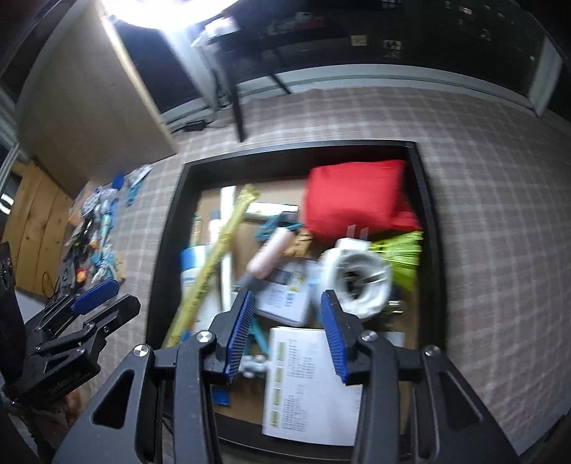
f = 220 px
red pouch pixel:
(353,207)
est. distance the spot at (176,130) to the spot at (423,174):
46.6 centimeters
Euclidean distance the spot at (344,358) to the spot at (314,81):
43.8 centimeters
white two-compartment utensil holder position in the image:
No white two-compartment utensil holder in view
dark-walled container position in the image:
(168,250)
